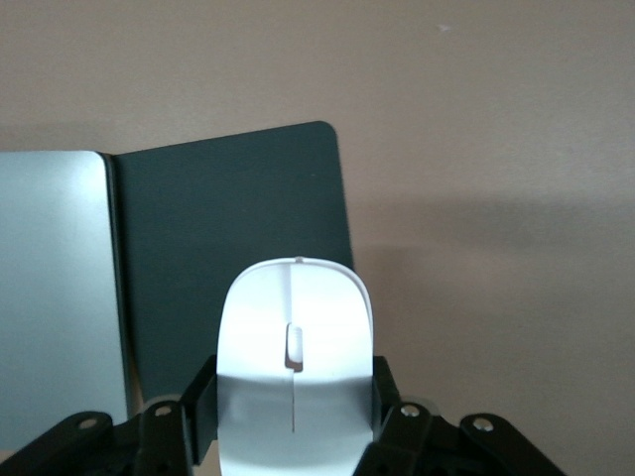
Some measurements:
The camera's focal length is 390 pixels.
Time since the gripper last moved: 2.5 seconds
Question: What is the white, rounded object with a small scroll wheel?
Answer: A computer mouse.

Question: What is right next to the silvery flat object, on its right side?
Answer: A dark, flat panel with rounded corners is right next to it.

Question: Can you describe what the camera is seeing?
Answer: A white computer mouse is at the bottom of the view, between black gripper fingers. Behind it are a dark, flat mat-like item with rounded corners and a silvery flat object at the left edge. They are on a plain beige surface that is empty on the right.

Question: how far away is the mouse at (294, 356) from the camera in this shot
Measure in cm. Answer in a sentence.
Answer: It's 13.2 cm away.

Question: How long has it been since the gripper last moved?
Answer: It has been 2.5 seconds since the gripper last moved.

Question: I'd like the distance from the camera to the spot at (413, 110). Measure in cm. Tell me briefly.
Answer: 23.5 cm, roughly.

